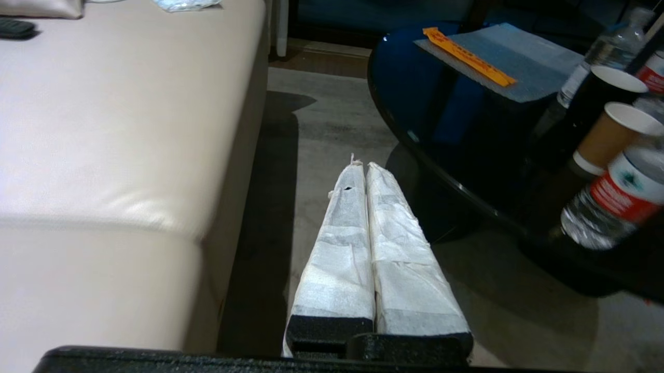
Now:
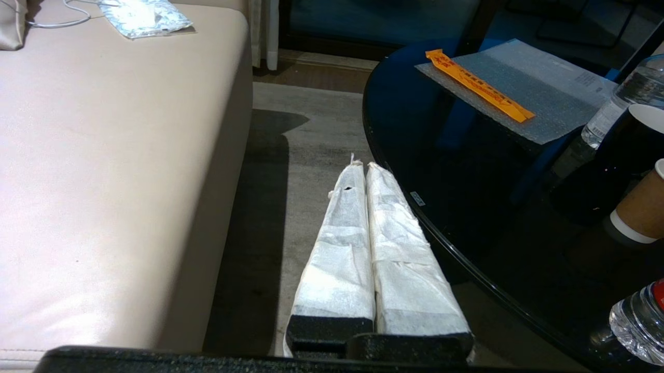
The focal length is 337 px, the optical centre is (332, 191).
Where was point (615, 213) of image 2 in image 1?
[577, 153]
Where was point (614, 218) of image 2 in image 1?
[576, 157]
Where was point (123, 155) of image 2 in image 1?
[175, 97]
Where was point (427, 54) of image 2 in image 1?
[424, 30]
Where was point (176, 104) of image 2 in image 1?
[213, 63]
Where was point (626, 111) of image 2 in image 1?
[590, 71]
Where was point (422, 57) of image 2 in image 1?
[420, 34]
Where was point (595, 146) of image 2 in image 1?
[567, 106]
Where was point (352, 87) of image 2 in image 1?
[356, 73]
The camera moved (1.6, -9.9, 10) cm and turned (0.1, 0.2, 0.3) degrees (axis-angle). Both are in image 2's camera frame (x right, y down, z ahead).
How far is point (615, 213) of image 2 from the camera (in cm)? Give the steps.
Match in image 1: (577, 153)
Lens distortion: small
With the camera's turn undone = (577, 153) rotated by (-0.1, -0.2, -0.3) degrees = (575, 152)
Disparity in y = 152 - 213 = -61 px
Pixels from centre = 152 - 191 = -39 px
Depth = (focal length * move down - pixels from centre * move ahead) / disparity = (337 * (-9.9) - (-39) * 10) / (-61) = (-3336.3 - (-390)) / (-61) = -2946.3 / (-61) = 48.3 cm
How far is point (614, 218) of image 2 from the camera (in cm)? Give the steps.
Match in image 1: (576, 157)
Lens distortion: small
With the camera's turn undone = (576, 157) rotated by (-0.1, -0.2, -0.3) degrees = (574, 156)
Disparity in y = 156 - 218 = -62 px
Pixels from centre = 156 - 191 = -35 px
Depth = (focal length * move down - pixels from centre * move ahead) / disparity = (337 * (-9.9) - (-35) * 10) / (-62) = (-3336.3 - (-350)) / (-62) = -2986.3 / (-62) = 48.2 cm
